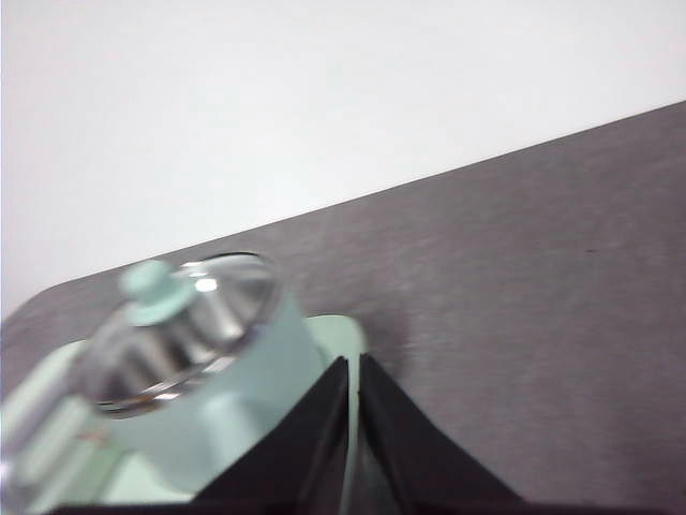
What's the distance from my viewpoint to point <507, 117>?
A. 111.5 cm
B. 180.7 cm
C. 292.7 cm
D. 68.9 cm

D

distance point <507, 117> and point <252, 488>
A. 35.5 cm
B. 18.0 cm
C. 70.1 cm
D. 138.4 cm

C

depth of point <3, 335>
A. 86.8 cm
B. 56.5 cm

A

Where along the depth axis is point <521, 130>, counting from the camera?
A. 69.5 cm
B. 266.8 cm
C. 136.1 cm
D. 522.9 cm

A

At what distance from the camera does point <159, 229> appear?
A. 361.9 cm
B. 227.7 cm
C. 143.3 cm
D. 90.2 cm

D

